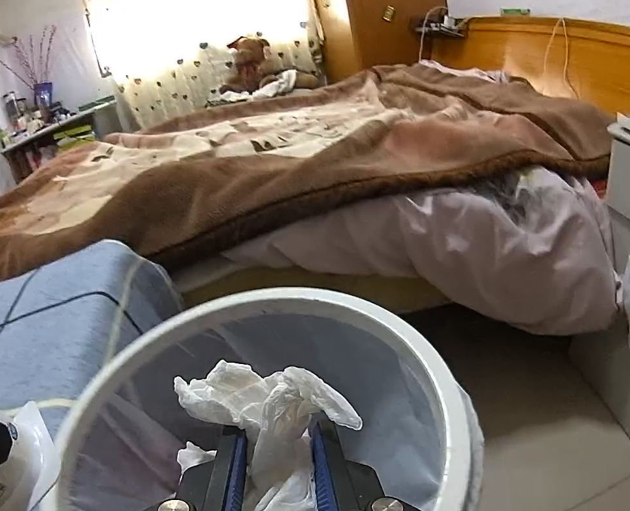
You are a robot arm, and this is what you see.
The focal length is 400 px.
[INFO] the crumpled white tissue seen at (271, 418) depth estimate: 10.2 centimeters
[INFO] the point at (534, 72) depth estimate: 117.8 centimeters
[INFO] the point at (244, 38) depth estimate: 234.4 centimeters
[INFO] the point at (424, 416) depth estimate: 19.7 centimeters
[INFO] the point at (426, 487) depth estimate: 16.4 centimeters
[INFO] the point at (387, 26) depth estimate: 179.8 centimeters
